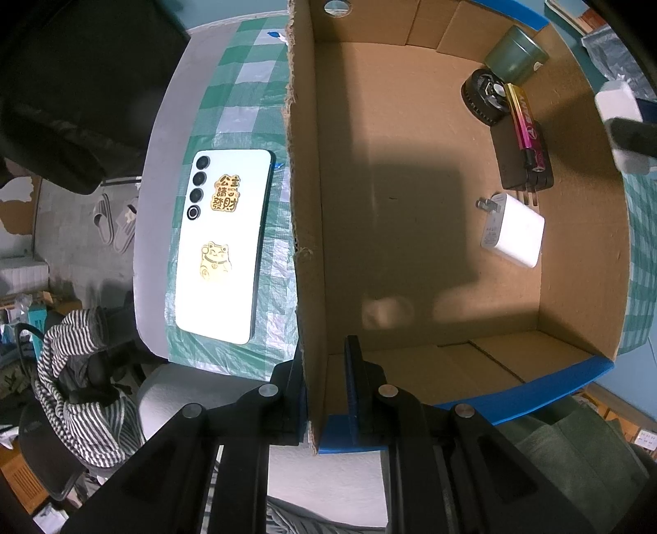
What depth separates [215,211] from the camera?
190 millimetres

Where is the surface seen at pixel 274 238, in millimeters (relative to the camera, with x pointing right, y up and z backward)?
(-41, 30, -195)

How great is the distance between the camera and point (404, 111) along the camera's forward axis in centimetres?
17.8

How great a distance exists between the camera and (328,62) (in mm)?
174

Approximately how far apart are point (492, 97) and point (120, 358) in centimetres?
128.1

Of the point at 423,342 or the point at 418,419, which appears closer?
the point at 418,419

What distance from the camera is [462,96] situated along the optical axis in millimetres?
170

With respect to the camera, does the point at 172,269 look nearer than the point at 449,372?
No

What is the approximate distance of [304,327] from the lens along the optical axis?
0.294ft

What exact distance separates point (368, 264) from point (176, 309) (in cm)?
17.5

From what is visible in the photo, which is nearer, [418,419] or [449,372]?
[418,419]

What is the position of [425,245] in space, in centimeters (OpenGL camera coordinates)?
(7.9, 2.6, -18.9)

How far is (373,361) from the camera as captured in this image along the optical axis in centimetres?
17.9

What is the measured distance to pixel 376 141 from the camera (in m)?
0.182

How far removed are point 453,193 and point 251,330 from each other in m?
0.205

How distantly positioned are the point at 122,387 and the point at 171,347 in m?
0.888

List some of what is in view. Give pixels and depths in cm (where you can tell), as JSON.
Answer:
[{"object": "pink tube", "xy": [524, 121]}, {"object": "cardboard box", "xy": [431, 197], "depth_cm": 18.5}, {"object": "black block", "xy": [522, 158], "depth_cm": 14.0}, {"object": "white charger", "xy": [513, 236], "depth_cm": 15.8}, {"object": "green jar", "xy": [515, 61]}, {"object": "black ribbed disc", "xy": [483, 100], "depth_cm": 14.9}]

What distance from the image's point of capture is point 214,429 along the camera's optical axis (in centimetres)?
6.5
